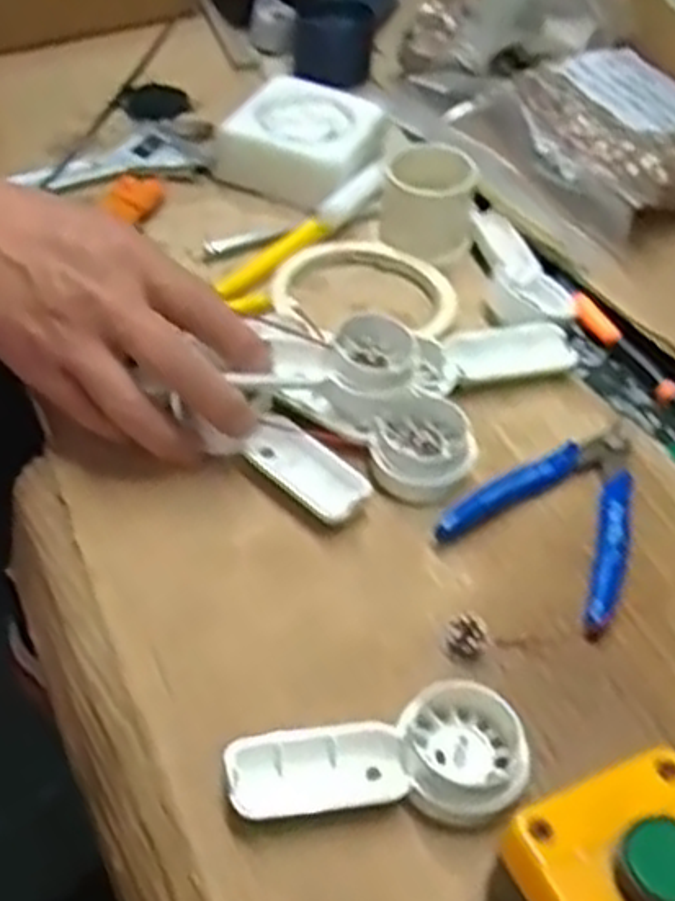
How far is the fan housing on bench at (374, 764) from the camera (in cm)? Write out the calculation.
Edge pixels: (222, 753), (530, 753)
Real size across the line of sight ≈ 11.5 cm
Size in pixels = 530 − 222 = 308 px
Focal length ≈ 1070 px
Depth = focal length × real size / size in pixels = 1070 × 11.5 / 308 = 40.0 cm
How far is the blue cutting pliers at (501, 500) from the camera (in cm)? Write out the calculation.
Edge pixels: (595, 435), (595, 640)
Real size across the line of sight ≈ 9.5 cm
Size in pixels = 640 − 435 = 205 px
Depth = focal length × real size / size in pixels = 1070 × 9.5 / 205 = 49.6 cm
